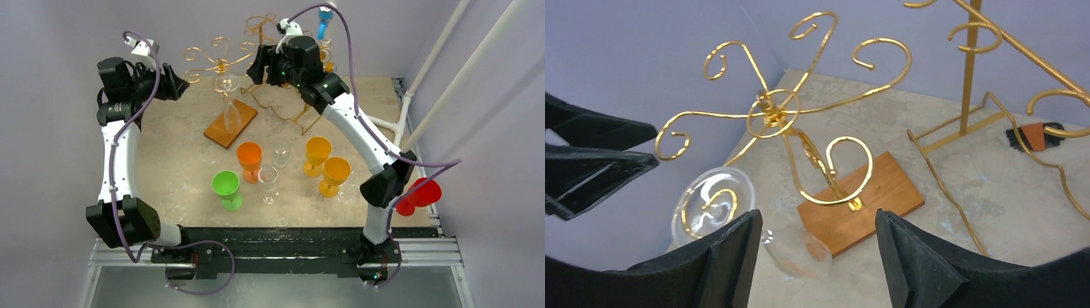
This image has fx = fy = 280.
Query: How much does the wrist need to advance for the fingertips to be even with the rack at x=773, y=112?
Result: Approximately 13.8 centimetres
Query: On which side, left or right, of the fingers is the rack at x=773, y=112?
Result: Left
